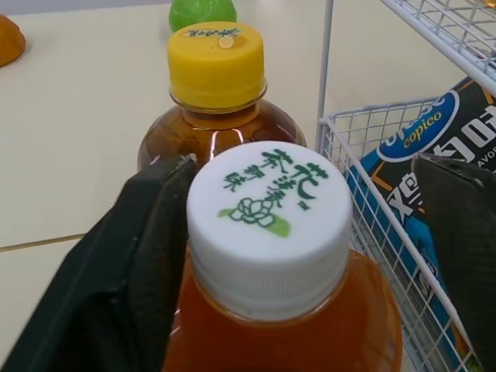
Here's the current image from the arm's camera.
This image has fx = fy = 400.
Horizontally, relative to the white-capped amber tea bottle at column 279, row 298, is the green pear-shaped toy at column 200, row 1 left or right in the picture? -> left
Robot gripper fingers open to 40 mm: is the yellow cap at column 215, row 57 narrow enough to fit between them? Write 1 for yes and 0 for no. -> 1
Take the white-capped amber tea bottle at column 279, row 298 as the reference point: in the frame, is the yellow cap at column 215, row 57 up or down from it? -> up
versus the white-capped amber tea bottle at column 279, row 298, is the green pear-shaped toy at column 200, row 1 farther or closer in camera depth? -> farther
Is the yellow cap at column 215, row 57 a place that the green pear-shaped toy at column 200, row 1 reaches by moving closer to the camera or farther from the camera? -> closer
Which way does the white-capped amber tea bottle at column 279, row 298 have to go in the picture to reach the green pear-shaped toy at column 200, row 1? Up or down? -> up
